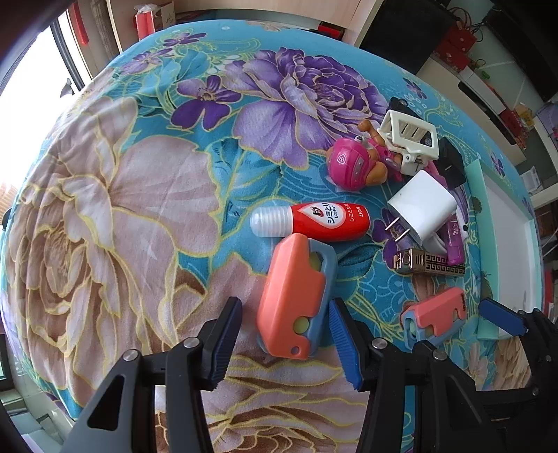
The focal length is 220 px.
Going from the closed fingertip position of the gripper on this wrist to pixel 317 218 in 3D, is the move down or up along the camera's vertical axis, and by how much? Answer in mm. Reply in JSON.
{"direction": "up", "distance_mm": 51}

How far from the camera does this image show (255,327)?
0.12 m

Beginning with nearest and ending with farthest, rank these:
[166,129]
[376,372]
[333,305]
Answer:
[376,372]
[333,305]
[166,129]

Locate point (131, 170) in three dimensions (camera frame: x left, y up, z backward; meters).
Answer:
(0.116, 0.058, -0.126)

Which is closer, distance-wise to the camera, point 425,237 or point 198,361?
point 198,361

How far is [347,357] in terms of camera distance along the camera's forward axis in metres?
0.08

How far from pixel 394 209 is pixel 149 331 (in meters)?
0.19

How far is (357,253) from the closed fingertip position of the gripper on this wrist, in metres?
0.06

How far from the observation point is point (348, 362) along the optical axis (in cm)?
7.3

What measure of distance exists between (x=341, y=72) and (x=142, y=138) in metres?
0.24

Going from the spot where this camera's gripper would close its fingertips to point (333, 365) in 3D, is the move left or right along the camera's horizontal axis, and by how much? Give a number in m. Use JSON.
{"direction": "right", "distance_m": 0.034}

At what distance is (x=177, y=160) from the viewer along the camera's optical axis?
13.7 cm

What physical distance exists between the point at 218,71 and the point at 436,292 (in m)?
0.31

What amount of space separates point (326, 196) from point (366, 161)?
3.9cm

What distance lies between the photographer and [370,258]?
144 mm

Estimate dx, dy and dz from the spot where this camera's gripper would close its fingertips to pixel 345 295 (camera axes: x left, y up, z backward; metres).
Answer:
(-0.041, 0.002, -0.004)

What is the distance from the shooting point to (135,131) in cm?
13.2

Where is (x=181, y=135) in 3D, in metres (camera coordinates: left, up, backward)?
(0.082, 0.089, -0.143)

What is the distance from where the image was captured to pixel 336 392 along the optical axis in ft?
0.39

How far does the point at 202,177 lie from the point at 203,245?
0.05m

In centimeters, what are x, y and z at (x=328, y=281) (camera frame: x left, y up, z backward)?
(-2.6, -2.0, -11.8)

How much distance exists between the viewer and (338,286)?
0.14 metres

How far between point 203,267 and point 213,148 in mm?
90

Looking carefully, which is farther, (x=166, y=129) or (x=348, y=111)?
(x=348, y=111)

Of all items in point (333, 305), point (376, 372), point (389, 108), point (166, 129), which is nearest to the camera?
point (376, 372)

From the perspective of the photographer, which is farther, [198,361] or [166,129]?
[166,129]

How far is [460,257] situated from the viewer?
0.423 ft
